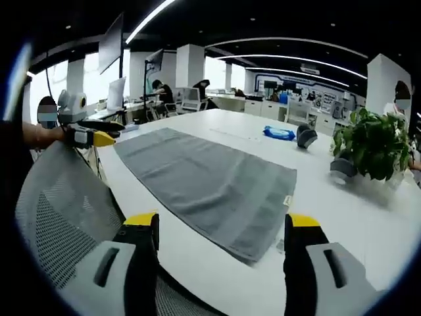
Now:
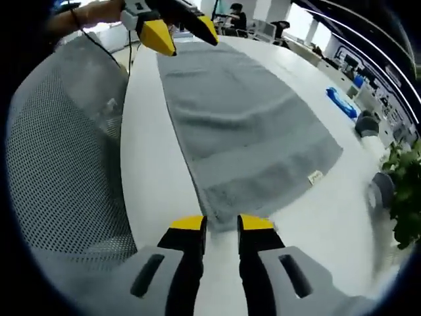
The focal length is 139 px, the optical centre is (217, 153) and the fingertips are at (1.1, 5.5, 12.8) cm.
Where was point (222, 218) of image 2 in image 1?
[252, 254]
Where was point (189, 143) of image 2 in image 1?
[200, 225]
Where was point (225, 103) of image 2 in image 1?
[203, 187]
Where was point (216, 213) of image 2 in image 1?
[247, 253]
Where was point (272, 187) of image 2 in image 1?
[266, 223]
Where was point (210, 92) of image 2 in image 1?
[187, 183]
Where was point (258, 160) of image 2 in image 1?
[248, 213]
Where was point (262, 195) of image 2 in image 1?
[263, 230]
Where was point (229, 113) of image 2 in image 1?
[210, 193]
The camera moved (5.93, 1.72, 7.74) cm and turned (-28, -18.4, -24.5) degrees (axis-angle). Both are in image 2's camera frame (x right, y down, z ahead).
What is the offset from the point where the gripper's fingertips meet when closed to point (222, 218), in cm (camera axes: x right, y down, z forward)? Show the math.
In image 1: (252, 254)
Lens distortion: too large to triangulate
Depth ≈ 14.3 cm
Right of the camera ≈ 0.5 cm
Down from the camera ≈ 7.2 cm
Offset = (right, down, depth) - fingertips = (0.5, 7.2, 14.3) - (1.1, 5.5, 12.8) = (-0.6, 1.7, 1.5) cm
Between the fingers? no
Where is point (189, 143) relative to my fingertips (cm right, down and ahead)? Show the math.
In image 1: (200, 225)
Lens distortion: too large to triangulate
Depth ≈ 19.0 cm
Right of the camera = (x - centre x) × depth / focal length = (189 - 217) × 19.0 / 139 = -3.8 cm
Down from the camera = (y - centre y) × depth / focal length = (143 - 153) × 19.0 / 139 = -1.4 cm
Offset = (right, down, depth) - fingertips = (-3.8, -1.4, 19.0) - (1.1, 5.5, 12.8) = (-4.9, -6.9, 6.2) cm
Between the fingers? no
